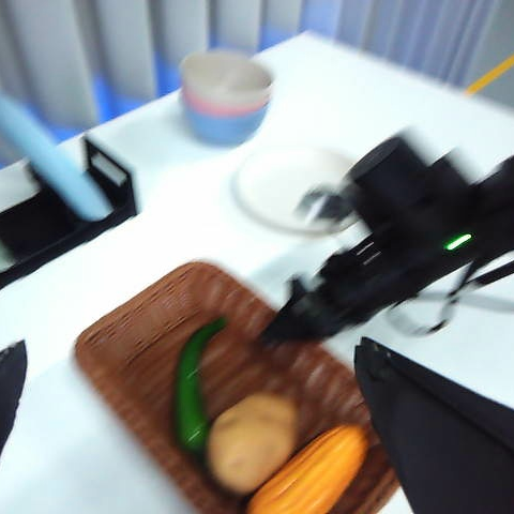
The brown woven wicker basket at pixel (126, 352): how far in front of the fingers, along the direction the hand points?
That'd be 34.8 cm.
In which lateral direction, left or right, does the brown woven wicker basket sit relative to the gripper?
Left, I think.
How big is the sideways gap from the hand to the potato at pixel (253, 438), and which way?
About 5.1 cm to the right.
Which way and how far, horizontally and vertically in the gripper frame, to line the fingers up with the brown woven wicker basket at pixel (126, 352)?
Go 7.3 cm to the left and 21.2 cm down.
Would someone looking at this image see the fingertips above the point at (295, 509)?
Yes.
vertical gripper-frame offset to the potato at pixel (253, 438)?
Around 21.8 cm down, I think.
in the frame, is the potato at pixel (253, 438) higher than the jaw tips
No.
